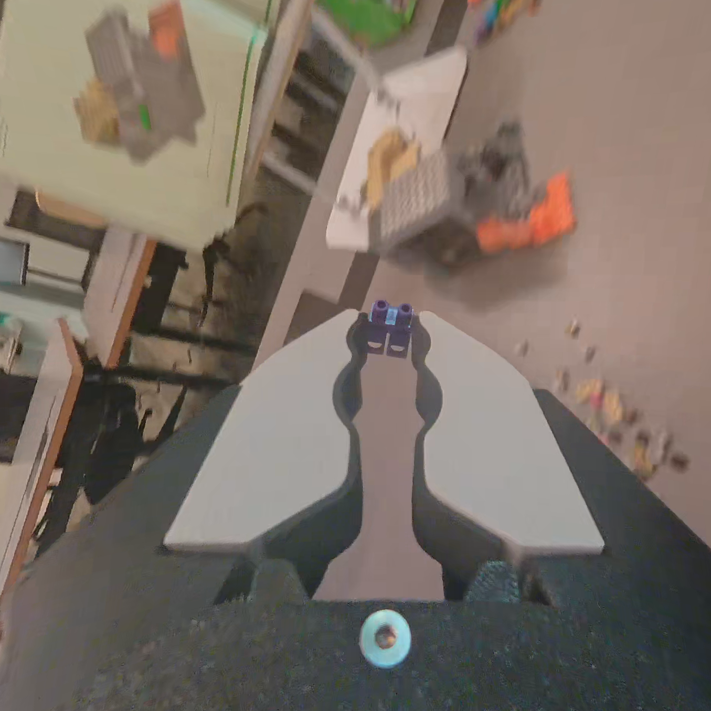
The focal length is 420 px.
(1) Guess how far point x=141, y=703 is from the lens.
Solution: 0.05 metres.
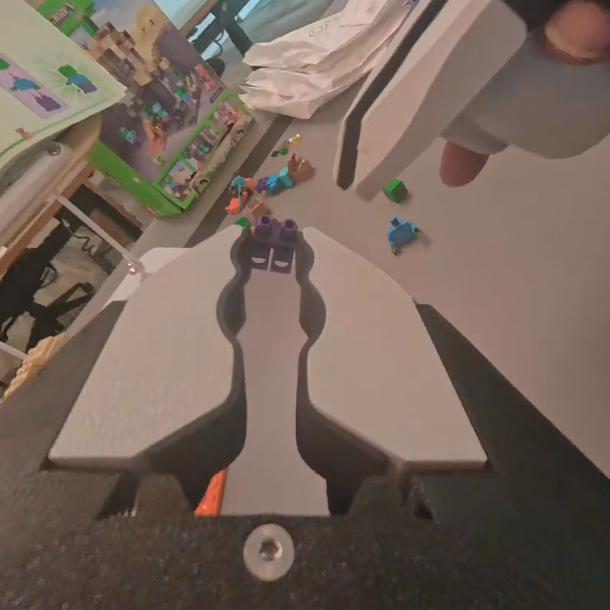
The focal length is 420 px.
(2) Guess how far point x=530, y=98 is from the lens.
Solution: 0.11 metres.
